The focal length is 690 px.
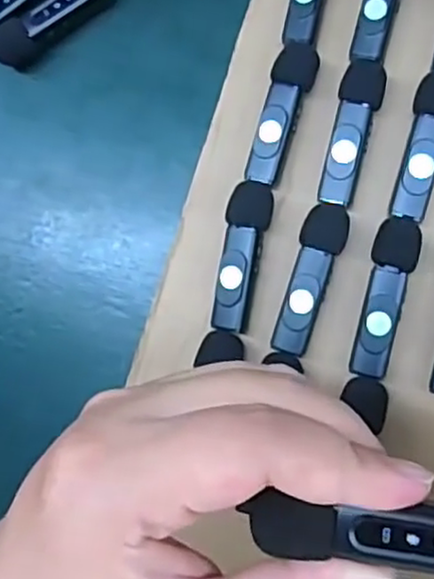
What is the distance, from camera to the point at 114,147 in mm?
333

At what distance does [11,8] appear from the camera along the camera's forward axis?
1.071ft

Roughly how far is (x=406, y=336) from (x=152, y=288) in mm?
116

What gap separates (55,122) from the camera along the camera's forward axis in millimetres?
343

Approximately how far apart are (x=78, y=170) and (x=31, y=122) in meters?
0.037

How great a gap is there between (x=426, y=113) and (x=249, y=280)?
10.4 cm

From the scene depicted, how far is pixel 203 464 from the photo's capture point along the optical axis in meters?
0.157

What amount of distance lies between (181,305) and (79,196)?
77mm

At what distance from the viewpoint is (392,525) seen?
0.554ft

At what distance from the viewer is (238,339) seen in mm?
298

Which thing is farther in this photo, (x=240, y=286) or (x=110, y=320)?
(x=110, y=320)

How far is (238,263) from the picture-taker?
0.959ft

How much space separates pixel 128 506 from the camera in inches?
6.21

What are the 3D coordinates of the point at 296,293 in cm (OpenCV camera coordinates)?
(3.3, 0.1, 28.6)

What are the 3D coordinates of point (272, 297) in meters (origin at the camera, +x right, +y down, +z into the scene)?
(0.024, 0.003, 0.305)

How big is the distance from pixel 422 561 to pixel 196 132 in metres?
0.213

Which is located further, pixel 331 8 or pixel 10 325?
pixel 10 325

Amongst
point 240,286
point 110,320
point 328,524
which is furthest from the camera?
point 110,320

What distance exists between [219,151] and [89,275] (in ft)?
0.277

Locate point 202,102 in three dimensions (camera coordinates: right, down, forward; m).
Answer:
(-0.007, -0.089, 0.320)

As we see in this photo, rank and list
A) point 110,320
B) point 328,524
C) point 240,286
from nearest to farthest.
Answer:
1. point 328,524
2. point 240,286
3. point 110,320

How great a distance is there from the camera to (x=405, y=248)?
28.3 cm

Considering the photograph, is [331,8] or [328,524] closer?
[328,524]
